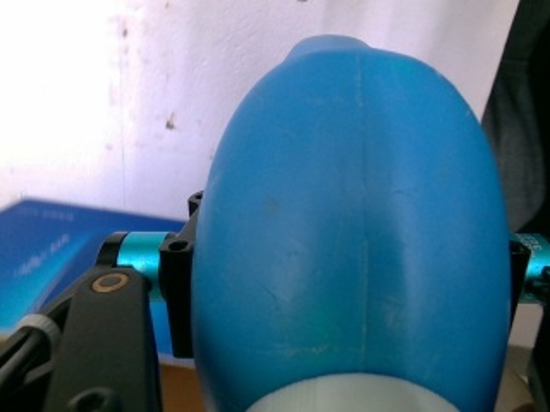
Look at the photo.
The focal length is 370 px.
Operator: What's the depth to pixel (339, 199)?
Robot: 0.07 meters.
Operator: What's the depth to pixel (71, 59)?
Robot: 0.30 meters.
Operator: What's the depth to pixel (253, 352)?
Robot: 0.06 meters.
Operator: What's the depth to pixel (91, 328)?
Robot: 0.06 meters.
